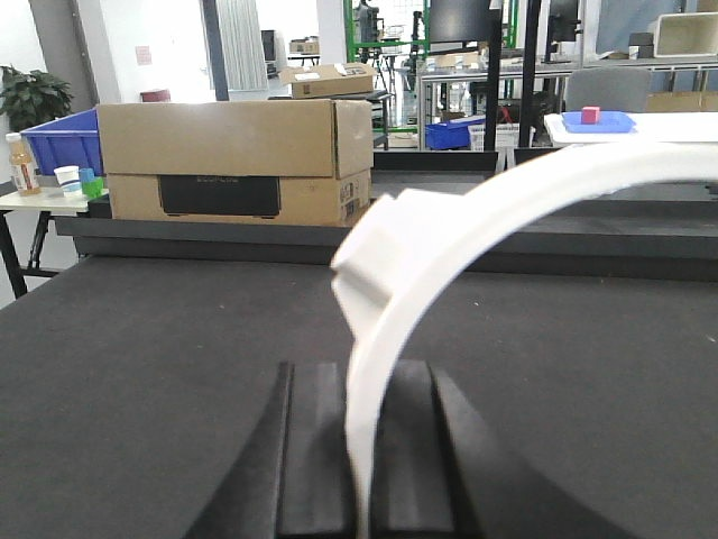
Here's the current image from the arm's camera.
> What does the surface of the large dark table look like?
It is a plain, matte dark grey with a few tiny light specks.
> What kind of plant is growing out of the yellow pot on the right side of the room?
The visible plant is on the left, with no yellow pot in view.
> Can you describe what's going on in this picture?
A wide, mostly empty dark surface fills the lower part of the view, with a white curved piece and dark blurry parts close to the camera. Beyond it is a bright workspace with cardboard boxes, a blue bin, tables, shelving and assorted equipment. A leafy green plant stands off to the left.
> In this picture, how far from the camera is the bottle at (19, 163), in millimeters?
around 1700 mm
